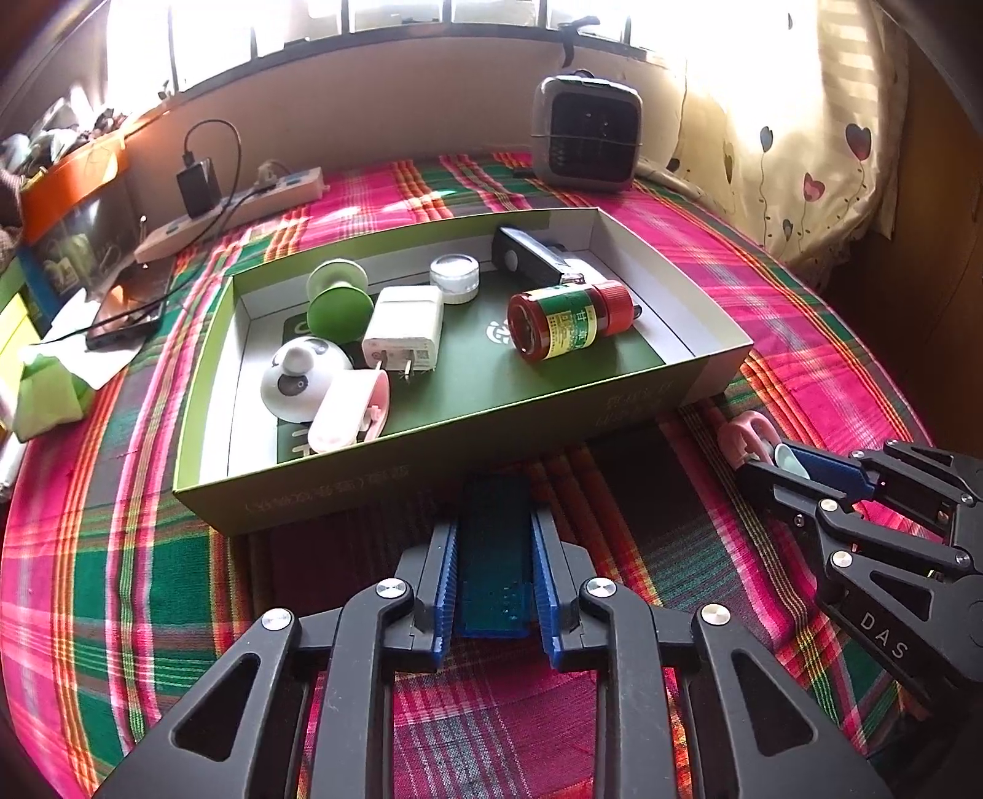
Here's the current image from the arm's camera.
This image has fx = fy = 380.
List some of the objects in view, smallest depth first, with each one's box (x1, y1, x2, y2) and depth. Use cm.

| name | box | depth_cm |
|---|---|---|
| green cardboard box | [174, 208, 752, 535] | 13.2 |
| white round toy | [260, 336, 353, 423] | 13.9 |
| red-capped glass jar | [507, 280, 641, 362] | 15.1 |
| white power adapter | [362, 285, 443, 374] | 15.5 |
| green round plastic object | [307, 285, 373, 344] | 16.4 |
| green round plastic object | [306, 259, 369, 302] | 17.1 |
| small clear round container | [429, 254, 479, 304] | 18.8 |

